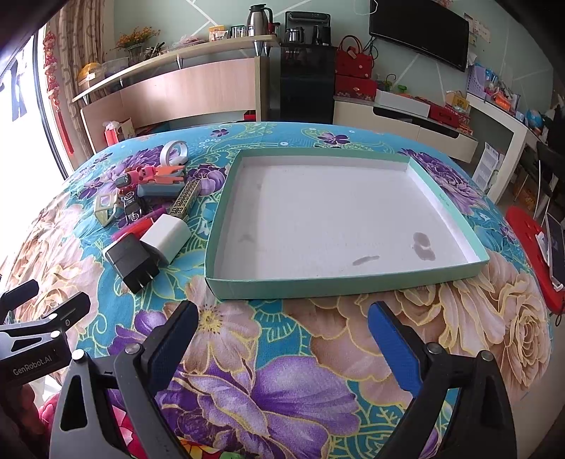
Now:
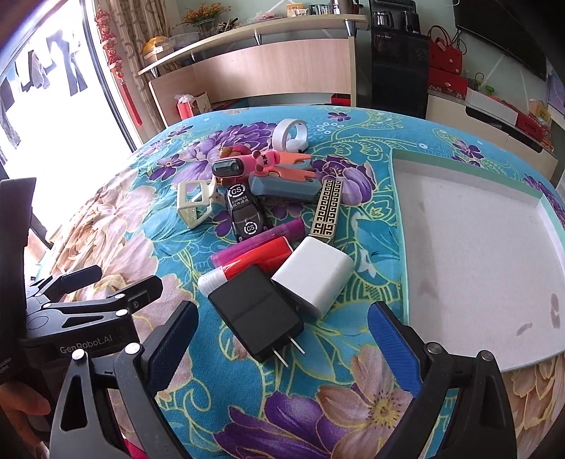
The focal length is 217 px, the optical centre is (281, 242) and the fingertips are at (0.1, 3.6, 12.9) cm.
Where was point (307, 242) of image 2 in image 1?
[161, 217]
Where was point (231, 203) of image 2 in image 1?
[125, 204]
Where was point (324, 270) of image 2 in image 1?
[166, 230]
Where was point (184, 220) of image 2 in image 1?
[99, 221]
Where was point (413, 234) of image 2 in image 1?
[245, 205]
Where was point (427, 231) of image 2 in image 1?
[258, 202]
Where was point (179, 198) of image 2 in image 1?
[95, 206]
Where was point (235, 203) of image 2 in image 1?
[127, 203]
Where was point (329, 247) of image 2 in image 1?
[172, 217]
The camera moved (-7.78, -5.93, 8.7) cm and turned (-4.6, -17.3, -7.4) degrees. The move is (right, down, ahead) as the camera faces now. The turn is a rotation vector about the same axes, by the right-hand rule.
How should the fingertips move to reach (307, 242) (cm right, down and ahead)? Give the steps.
Match in image 1: (161, 217)
Lens distortion: too large to triangulate
Depth by eye ≈ 15.2 cm
Right of the camera = (x − centre x) × depth / focal length = (307 − 281) × 15.2 / 217 = 1.8 cm
Down from the camera = (y − centre y) × depth / focal length = (242 − 242) × 15.2 / 217 = 0.0 cm
From the fingertips = (right, down, depth) − fingertips = (1.8, 0.0, 15.2) − (0.1, 3.6, 12.9) = (1.7, -3.6, 2.3) cm
Would closing now pinch that exact spot? no
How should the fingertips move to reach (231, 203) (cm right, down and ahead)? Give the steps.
Match in image 1: (125, 204)
Lens distortion: too large to triangulate
Depth by eye ≈ 19.0 cm
Right of the camera ≈ -4.6 cm
Down from the camera ≈ -3.6 cm
From the fingertips = (right, down, depth) − fingertips = (-4.6, -3.6, 19.0) − (0.1, 3.6, 12.9) = (-4.7, -7.2, 6.1) cm
Would closing now pinch that exact spot? no
